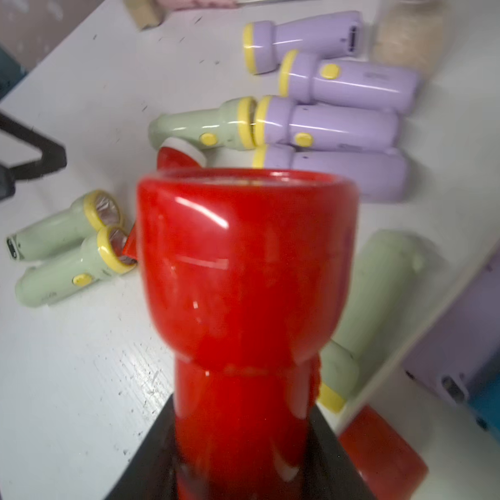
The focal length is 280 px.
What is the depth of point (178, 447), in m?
0.066
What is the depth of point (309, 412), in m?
0.069
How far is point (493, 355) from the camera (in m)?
0.166
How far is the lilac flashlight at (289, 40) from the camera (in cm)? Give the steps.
True size ≈ 11.9 cm
Edge pixels: (244, 50), (361, 27)
Apparent size = √((361 - 244)² + (50 - 27)²) = 119 px
Distance = focal length · true size / apparent size = 280 · 11.9 / 119 = 28.0 cm
